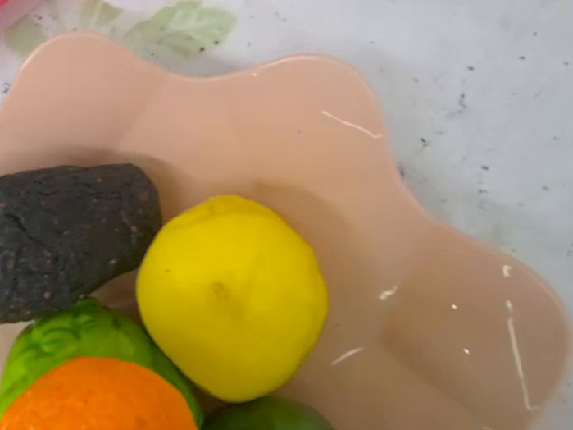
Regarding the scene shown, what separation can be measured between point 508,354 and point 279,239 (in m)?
0.079

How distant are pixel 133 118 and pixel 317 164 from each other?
7.0 cm

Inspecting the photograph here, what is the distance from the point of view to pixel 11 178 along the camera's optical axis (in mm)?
166

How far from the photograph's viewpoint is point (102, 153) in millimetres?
210

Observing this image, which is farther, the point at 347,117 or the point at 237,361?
the point at 347,117

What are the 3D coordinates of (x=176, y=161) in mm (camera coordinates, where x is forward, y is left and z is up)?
(222, 44, 20)

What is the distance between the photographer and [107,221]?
18.0 centimetres

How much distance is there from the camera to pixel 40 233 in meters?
0.162

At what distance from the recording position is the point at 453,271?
0.722ft

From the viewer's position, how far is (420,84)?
0.293 m

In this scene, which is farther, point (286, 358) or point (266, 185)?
point (266, 185)

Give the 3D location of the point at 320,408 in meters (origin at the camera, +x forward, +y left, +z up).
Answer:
(0.239, -0.010, -0.071)

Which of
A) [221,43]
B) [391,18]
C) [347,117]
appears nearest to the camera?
[347,117]

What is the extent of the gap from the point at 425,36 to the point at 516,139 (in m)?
0.058

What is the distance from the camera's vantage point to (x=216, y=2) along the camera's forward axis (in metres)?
0.276

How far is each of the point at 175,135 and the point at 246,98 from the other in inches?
1.17

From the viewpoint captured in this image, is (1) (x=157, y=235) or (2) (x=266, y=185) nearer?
(1) (x=157, y=235)

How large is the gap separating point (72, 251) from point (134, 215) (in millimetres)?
28

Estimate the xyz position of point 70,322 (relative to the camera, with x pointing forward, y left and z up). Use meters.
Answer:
(0.178, 0.072, -0.035)

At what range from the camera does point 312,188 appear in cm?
22.5

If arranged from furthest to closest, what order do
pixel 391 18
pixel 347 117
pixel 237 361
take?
pixel 391 18
pixel 347 117
pixel 237 361

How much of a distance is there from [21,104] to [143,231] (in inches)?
2.55

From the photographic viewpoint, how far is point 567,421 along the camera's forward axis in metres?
0.281
